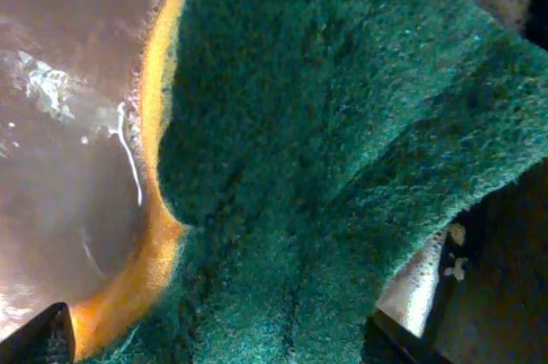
### Please say if the sponge is on the left or right of the tool.
right

